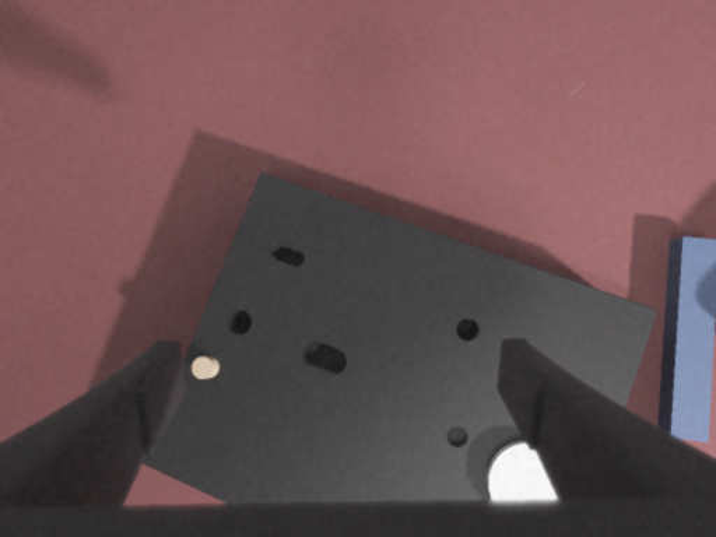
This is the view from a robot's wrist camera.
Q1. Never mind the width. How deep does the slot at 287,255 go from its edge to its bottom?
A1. around 0.4in

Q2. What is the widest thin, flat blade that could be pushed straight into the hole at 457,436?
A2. around 0.4in

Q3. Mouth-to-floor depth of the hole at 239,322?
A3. around 0.6in

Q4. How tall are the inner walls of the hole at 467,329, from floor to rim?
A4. around 0.5in

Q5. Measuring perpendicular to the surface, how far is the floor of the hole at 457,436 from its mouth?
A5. around 0.2in

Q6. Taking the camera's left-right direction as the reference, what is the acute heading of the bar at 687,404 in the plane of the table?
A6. around 82 degrees

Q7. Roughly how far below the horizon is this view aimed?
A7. around 79 degrees

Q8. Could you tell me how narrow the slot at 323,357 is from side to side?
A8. around 0.5in

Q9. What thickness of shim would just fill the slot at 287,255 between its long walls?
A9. around 0.3in

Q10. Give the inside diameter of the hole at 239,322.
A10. around 0.5in

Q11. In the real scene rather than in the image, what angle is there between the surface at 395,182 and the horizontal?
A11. around 0 degrees

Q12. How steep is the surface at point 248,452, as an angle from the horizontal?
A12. around 0 degrees

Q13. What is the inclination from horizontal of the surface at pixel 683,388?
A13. around 0 degrees

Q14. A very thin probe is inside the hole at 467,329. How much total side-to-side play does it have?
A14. around 0.4in

